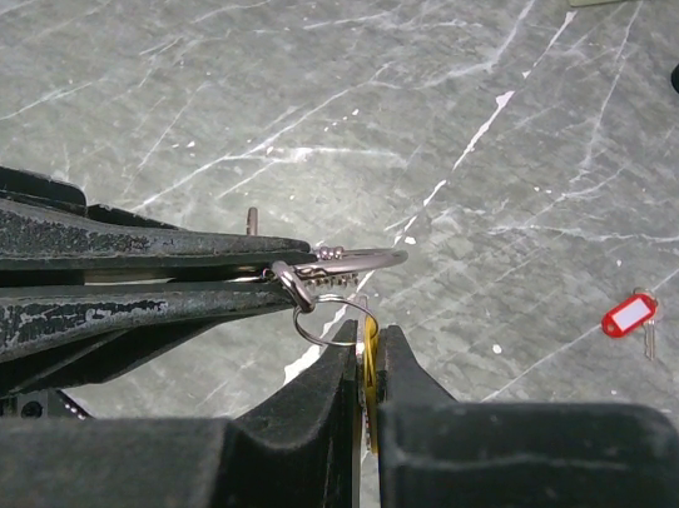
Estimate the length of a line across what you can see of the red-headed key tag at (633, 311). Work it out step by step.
Actual size ≈ 5.0 cm
Edges: (604, 332), (653, 299)
Apparent size = sqrt((653 - 604)^2 + (332 - 299)^2) = 59 px
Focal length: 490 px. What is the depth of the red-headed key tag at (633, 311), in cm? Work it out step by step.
Depth = focal length * actual size / apparent size = 490 * 5.0 / 59 = 41.5 cm
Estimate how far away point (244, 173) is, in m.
0.42
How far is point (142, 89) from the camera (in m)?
0.43
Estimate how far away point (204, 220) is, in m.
0.41
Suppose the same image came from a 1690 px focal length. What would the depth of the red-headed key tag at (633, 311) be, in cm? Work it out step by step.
Depth = focal length * actual size / apparent size = 1690 * 5.0 / 59 = 143.2 cm
